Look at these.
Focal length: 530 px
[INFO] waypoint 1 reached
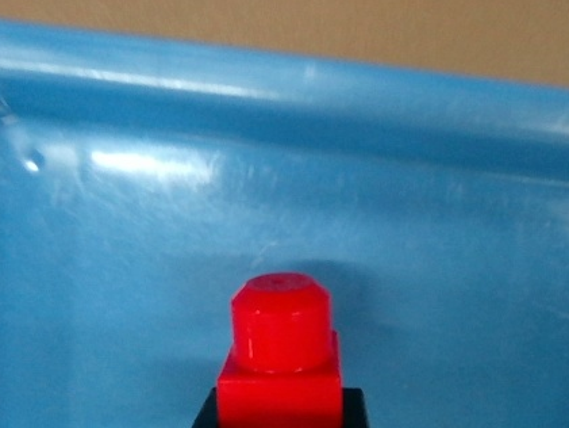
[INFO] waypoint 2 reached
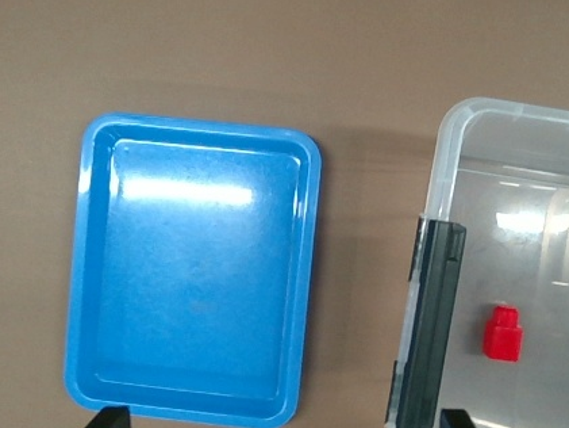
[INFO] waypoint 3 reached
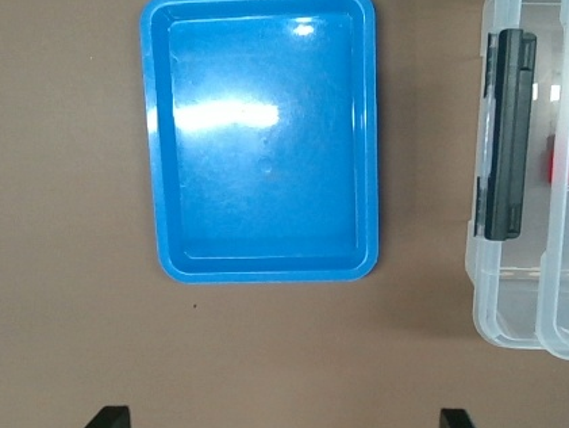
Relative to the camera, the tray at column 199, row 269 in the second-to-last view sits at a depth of 60.8 cm.
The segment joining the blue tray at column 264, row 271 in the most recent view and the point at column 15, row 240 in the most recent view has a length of 32.4 cm.
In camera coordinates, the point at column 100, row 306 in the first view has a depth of 17.8 cm.
